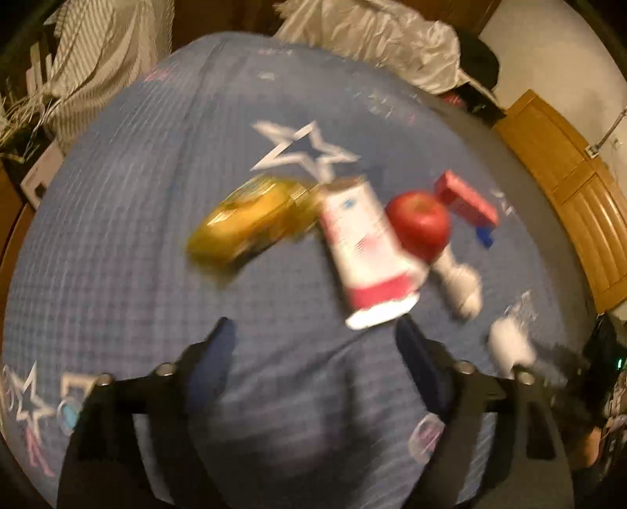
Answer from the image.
Tell me the width of the yellow wrapper in the real world.
Answer:
4.8 centimeters
What is the depth value of the apple?
Answer:
19.6 centimeters
Which has the lower depth value, the yellow wrapper or the carton?
Answer:
The yellow wrapper
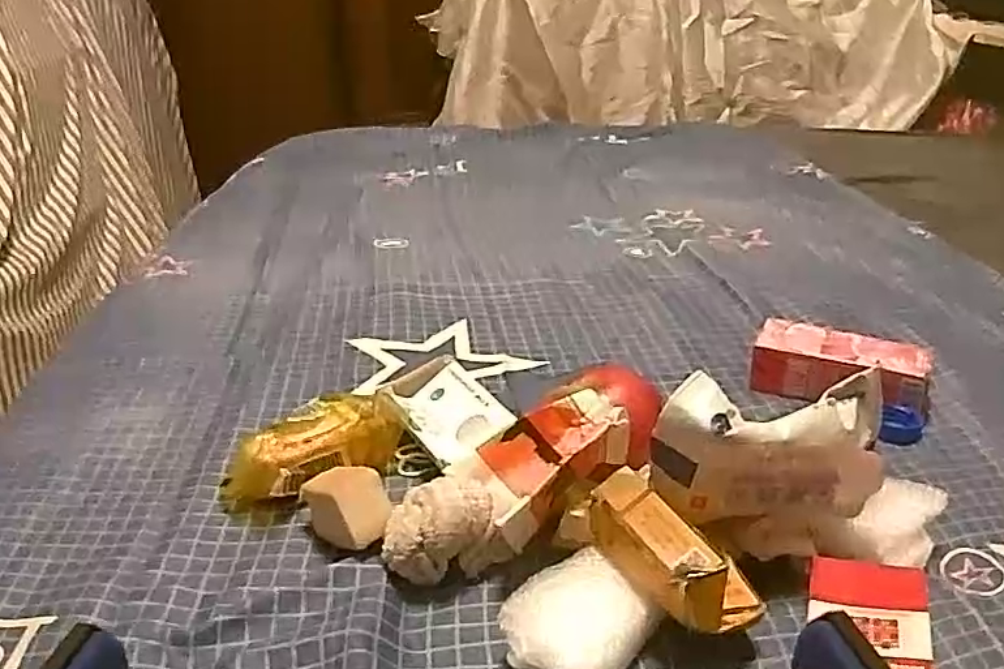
Tell me the width of the gold box in the real world.
Answer:
3.4 centimeters
What is the depth value of the yellow wrapper?
Answer:
40.9 centimeters
Which has the lower depth value, the beige block or the gold box?
Answer:
The gold box
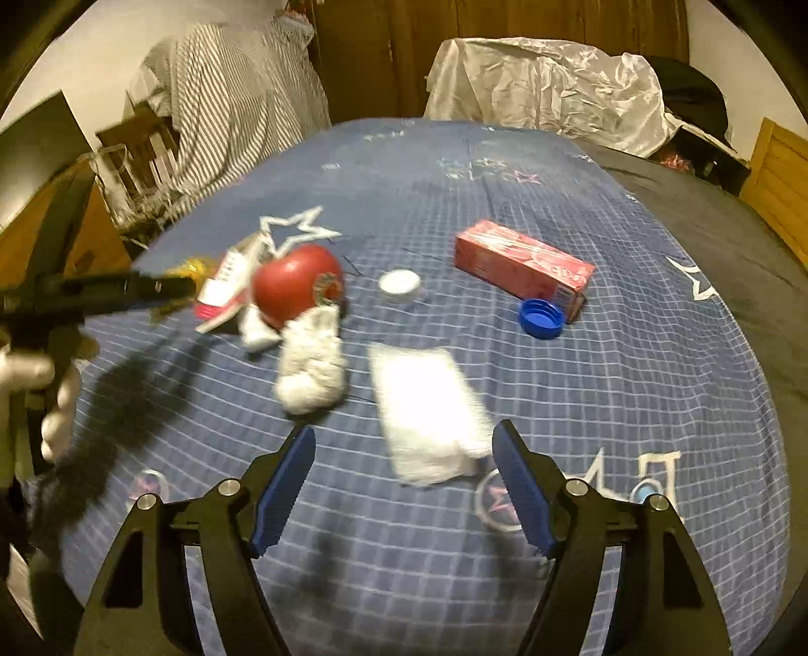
Tell me the width of the white cap seen at x=399, y=283 in the real world.
Answer:
3.5 centimeters
What is the depth value of the balled white tissue seen at x=313, y=369?
Answer:
17.4 centimeters
Which has the lower depth value, the blue bottle cap seen at x=542, y=317 or the flat white tissue seen at x=430, y=409?
Answer:
The flat white tissue
